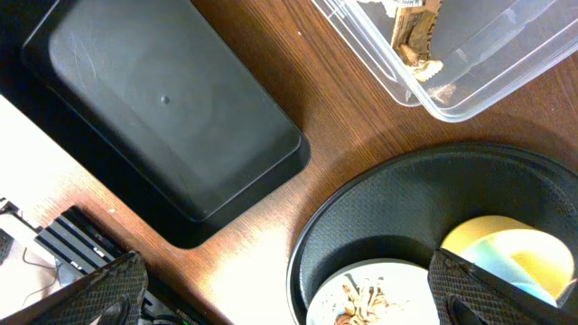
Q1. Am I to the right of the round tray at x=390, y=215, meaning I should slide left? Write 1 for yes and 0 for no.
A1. 0

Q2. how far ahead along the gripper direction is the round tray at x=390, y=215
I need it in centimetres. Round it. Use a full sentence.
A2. For the fingertips to be even with the round tray at x=390, y=215, the arm must advance 20 centimetres.

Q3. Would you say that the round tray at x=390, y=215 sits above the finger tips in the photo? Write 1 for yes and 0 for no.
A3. 1.

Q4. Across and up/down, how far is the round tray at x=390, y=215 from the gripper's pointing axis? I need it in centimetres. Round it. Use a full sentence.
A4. To line the gripper up with the round tray at x=390, y=215 in its own frame, it should move 11 centimetres to the right and 13 centimetres down.

